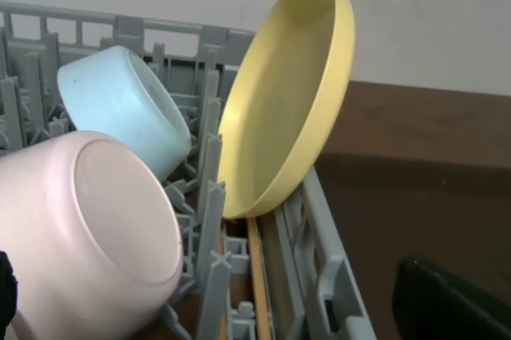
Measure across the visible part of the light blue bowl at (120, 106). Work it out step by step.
True span ≈ 10.1 cm
Opposite edges: (84, 57), (168, 174)
Span in pixels = √((168 - 84)² + (174 - 57)²) = 144 px
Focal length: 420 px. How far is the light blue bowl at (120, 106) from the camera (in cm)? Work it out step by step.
Distance = focal length · true span / span in pixels = 420 · 10.1 / 144 = 29.5 cm
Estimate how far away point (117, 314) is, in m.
0.182
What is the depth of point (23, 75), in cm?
44.0
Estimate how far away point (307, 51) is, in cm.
32.1
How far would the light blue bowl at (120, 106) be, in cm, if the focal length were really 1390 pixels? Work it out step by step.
Distance = focal length · true span / span in pixels = 1390 · 10.1 / 144 = 97.5 cm
